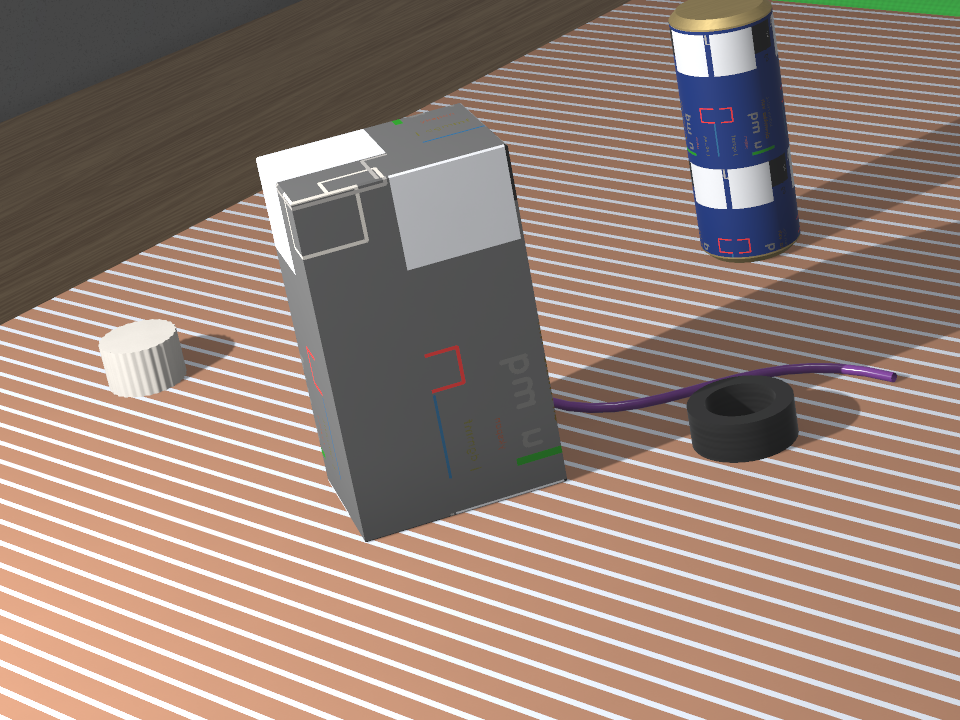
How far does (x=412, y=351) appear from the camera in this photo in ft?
3.38

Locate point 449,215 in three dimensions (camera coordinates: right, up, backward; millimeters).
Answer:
(-13, 61, -1012)

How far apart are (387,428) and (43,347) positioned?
0.35 m

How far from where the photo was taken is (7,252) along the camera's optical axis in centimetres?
384.6

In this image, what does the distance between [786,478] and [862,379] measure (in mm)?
95

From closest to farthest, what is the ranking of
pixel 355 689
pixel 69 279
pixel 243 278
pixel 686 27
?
1. pixel 355 689
2. pixel 686 27
3. pixel 243 278
4. pixel 69 279

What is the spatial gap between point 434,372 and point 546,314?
218mm

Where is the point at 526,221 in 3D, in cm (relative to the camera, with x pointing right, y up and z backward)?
(2.6, 7.9, -136.8)

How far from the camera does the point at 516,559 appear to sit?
1020 millimetres

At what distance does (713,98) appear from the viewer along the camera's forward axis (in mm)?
1221

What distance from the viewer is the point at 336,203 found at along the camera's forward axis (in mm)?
995

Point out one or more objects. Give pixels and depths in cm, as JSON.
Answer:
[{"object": "can", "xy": [735, 128], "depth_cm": 122.5}, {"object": "cap", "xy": [142, 358], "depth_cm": 123.1}]

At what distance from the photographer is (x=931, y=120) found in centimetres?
140.1

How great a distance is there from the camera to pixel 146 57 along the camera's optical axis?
4.67 metres

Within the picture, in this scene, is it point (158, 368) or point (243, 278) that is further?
point (243, 278)

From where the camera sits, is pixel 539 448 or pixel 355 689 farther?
pixel 539 448

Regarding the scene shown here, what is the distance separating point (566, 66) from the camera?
160.7cm

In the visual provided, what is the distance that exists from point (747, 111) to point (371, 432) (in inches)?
11.95
